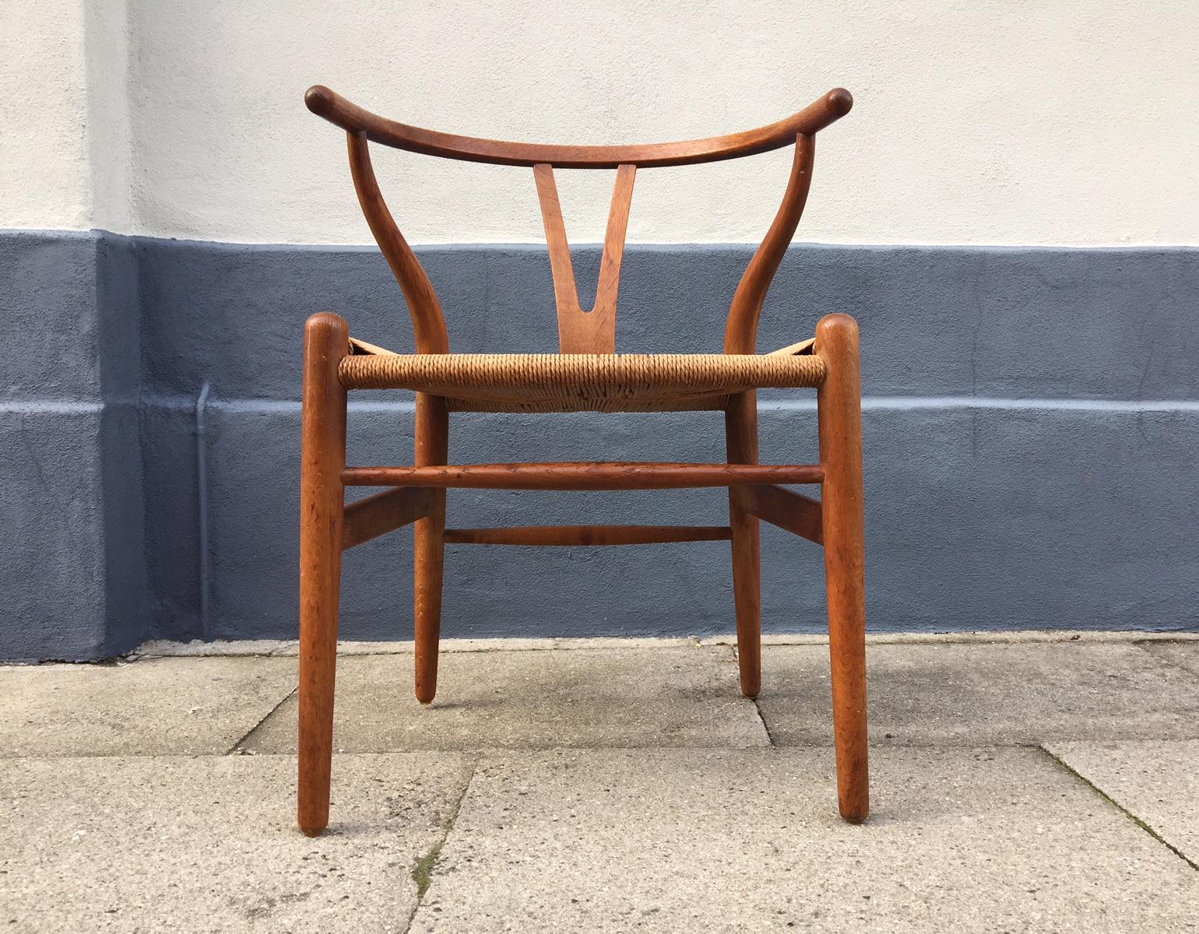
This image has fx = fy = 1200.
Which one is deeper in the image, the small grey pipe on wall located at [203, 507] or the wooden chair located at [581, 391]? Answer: The small grey pipe on wall
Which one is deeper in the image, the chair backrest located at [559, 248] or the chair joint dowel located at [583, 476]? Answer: The chair backrest
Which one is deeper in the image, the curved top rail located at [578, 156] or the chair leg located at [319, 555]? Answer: The curved top rail
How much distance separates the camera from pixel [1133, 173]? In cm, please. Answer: 170.3 centimeters
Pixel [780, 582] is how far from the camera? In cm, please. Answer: 170.0 centimeters
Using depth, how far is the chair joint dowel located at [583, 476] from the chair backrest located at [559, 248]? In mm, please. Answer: 334 millimeters
